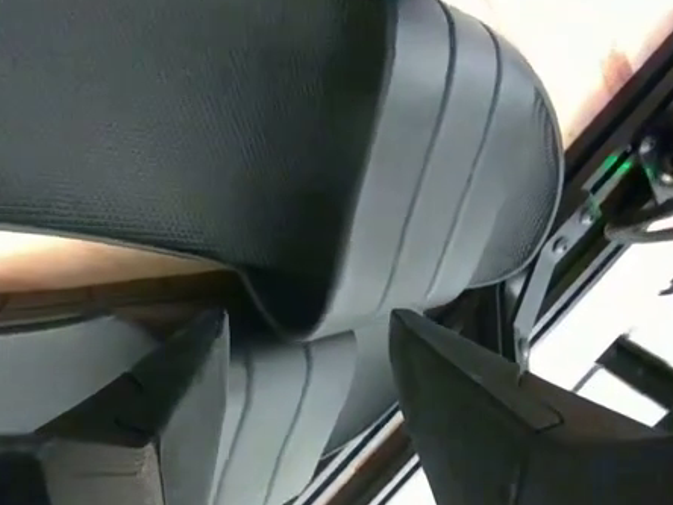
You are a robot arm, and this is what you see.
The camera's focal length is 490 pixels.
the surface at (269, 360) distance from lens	15.8 cm
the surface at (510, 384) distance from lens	7.5 cm
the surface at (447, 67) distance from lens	14.1 cm
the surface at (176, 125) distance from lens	13.9 cm
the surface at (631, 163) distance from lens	27.0 cm
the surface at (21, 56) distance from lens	11.4 cm
